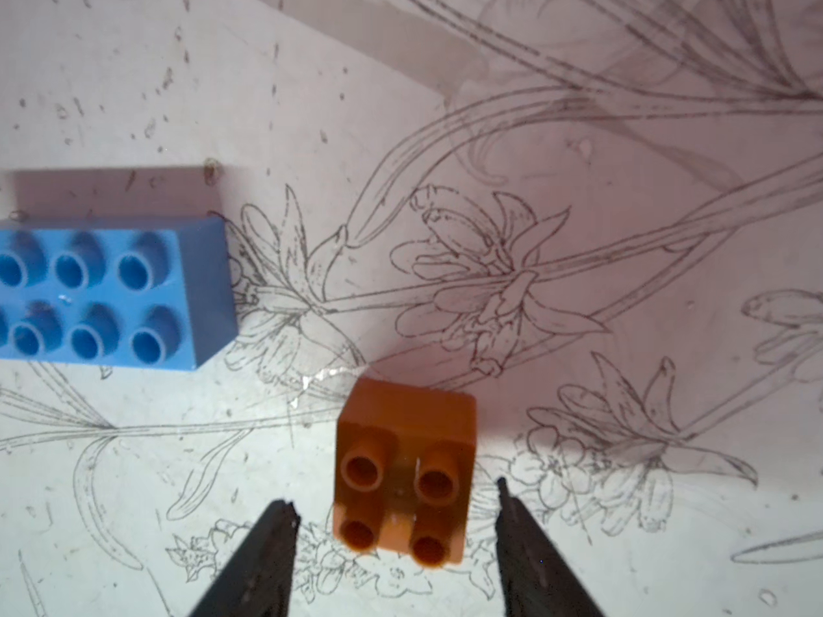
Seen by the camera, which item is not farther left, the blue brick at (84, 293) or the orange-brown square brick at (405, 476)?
the orange-brown square brick
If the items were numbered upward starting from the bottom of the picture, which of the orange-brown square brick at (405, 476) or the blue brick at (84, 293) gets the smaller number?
the orange-brown square brick
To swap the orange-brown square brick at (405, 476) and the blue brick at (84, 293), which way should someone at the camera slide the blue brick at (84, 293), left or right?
right
